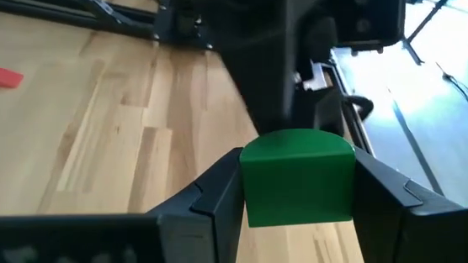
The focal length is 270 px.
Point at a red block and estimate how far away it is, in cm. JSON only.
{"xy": [5, 77], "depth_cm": 40.9}
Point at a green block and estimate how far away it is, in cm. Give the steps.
Location: (297, 176)
Opposite edges: (243, 180), (354, 172)
Size in pixels = sqrt((354 - 243)**2 + (180 - 172)**2) = 111 px
Actual size ~ 3.7 cm
Distance = focal length * actual size / size in pixels = 270 * 3.7 / 111 = 9.0 cm
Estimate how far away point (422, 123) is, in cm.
227.8
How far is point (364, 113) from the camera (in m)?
0.646
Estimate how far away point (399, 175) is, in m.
0.080
